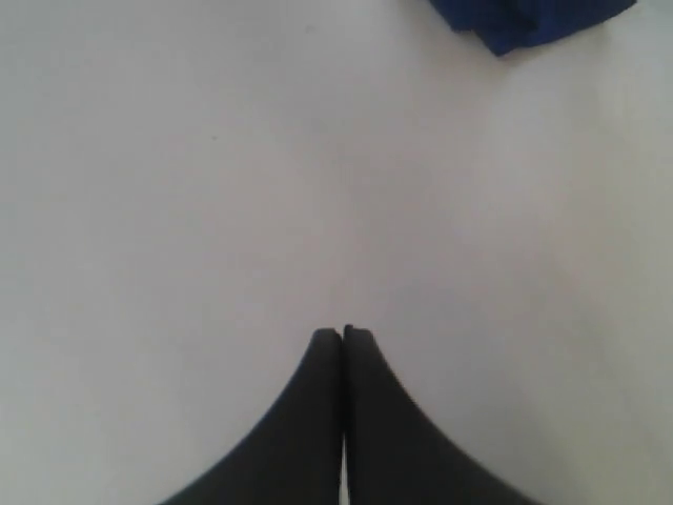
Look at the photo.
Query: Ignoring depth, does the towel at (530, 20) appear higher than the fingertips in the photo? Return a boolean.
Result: true
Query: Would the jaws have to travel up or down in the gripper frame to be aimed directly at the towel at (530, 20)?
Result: up
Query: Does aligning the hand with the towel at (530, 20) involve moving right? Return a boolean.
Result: true
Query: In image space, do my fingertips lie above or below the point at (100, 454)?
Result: above
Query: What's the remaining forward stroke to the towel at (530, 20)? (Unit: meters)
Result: around 0.168 meters
